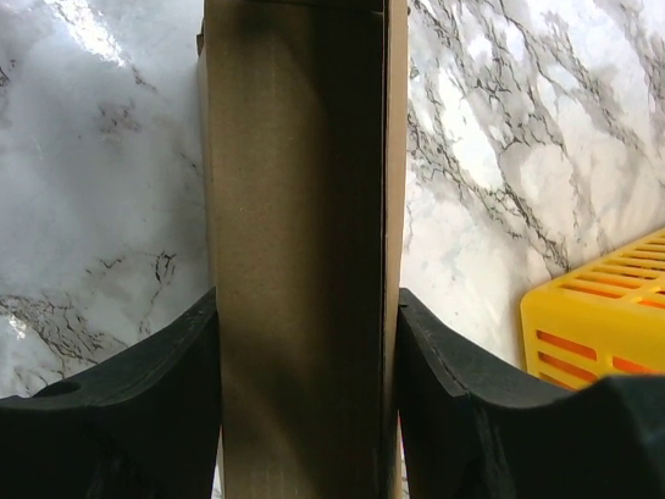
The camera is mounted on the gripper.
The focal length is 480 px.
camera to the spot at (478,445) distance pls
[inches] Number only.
2.4
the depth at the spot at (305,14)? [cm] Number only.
10.1
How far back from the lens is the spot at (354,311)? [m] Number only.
0.117
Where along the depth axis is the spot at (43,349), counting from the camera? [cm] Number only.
18.4
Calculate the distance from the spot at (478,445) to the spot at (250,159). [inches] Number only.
3.0
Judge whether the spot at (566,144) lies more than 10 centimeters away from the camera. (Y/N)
Y
